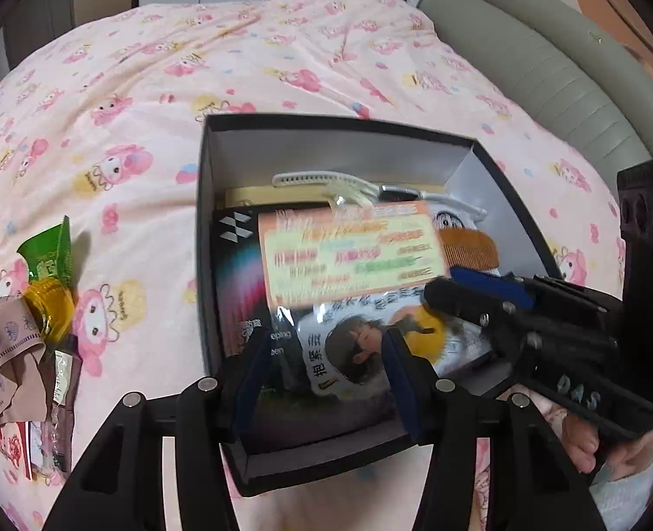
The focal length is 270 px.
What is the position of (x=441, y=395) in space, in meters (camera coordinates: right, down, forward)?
(0.035, 0.039, 0.069)

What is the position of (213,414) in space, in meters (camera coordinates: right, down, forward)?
(-0.032, 0.043, 0.063)

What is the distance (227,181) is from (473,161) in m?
0.280

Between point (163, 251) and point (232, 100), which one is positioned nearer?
point (163, 251)

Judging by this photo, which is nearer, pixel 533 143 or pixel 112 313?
pixel 112 313

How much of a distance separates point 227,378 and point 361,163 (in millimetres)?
238

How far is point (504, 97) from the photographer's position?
17.63 inches

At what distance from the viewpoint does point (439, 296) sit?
0.429 ft

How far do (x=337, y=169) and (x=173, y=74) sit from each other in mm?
355

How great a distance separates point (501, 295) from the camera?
4.99 inches

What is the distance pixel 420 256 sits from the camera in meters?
0.154

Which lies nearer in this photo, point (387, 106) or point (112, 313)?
point (112, 313)

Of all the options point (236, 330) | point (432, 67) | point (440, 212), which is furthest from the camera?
point (432, 67)

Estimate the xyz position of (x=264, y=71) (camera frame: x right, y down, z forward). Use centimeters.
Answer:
(-10.3, -32.9, 35.9)

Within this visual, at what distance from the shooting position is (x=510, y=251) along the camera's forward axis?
0.244 meters

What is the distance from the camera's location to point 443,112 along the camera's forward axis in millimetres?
383

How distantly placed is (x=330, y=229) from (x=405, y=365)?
8.8cm

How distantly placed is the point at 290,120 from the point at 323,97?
21.6 cm

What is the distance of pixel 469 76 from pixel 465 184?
43.1 centimetres

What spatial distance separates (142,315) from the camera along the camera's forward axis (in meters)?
0.177

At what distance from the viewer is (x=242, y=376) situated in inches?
3.13

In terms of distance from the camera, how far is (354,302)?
0.449 feet

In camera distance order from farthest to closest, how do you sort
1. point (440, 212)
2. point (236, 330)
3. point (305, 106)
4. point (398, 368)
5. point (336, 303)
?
point (305, 106) > point (440, 212) > point (236, 330) > point (336, 303) > point (398, 368)
